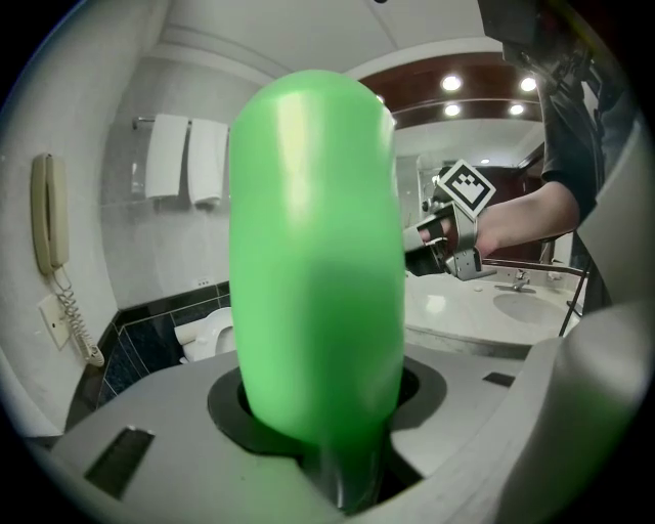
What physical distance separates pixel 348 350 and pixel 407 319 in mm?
559

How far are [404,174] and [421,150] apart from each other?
459 mm

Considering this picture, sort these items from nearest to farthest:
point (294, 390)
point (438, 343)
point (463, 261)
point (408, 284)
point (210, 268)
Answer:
point (294, 390), point (463, 261), point (438, 343), point (210, 268), point (408, 284)

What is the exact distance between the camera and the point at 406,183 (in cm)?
223.5

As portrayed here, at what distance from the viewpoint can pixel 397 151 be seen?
194.8cm

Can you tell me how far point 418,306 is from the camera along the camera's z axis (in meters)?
0.564

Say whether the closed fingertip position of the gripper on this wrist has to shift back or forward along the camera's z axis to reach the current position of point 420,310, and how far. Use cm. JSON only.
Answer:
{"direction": "forward", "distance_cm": 42.2}

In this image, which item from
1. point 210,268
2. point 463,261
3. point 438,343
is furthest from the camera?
point 210,268

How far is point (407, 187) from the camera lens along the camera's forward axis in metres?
2.251

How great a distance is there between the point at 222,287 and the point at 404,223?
2647mm

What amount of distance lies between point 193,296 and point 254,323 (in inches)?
30.99

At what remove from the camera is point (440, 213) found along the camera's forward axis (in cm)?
18.2

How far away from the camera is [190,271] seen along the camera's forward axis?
1.802 feet

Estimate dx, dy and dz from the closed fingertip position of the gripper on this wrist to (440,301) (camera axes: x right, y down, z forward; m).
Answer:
(0.495, 0.148, 0.462)

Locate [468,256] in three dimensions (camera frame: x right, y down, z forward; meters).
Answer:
(0.203, 0.001, 0.174)

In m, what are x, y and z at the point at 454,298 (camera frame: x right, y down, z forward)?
(0.587, 0.195, 0.569)

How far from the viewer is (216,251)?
2.096 feet

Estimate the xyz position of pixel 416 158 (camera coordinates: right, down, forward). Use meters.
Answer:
(1.457, -1.591, 2.044)

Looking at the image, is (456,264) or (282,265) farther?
(456,264)

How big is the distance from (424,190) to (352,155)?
314.8 centimetres

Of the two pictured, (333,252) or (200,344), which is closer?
(333,252)

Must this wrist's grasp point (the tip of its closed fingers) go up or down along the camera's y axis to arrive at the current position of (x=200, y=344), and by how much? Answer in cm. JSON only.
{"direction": "down", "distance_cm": 25.8}

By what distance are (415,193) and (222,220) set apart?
268.7cm

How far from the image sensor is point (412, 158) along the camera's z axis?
2.055 metres

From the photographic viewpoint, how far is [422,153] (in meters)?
1.866

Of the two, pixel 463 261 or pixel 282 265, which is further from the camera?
pixel 463 261

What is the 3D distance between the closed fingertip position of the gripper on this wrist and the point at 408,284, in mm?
843
